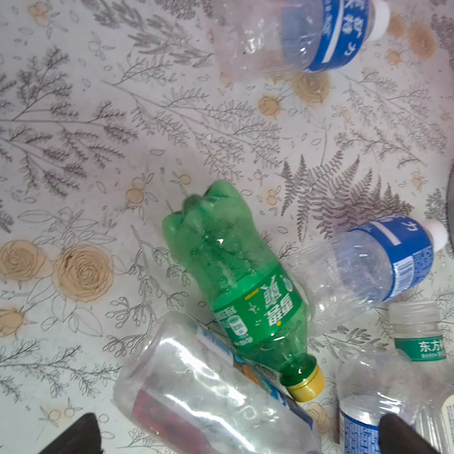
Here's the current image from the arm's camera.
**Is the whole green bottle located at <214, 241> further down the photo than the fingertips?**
no

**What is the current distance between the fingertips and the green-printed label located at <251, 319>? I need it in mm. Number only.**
94

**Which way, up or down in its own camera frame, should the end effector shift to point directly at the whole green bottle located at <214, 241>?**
up

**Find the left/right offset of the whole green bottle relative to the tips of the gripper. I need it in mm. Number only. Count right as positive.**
-15

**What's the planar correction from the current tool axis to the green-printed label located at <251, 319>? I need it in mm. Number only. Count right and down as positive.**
8, 25

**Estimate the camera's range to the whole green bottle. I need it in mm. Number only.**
189

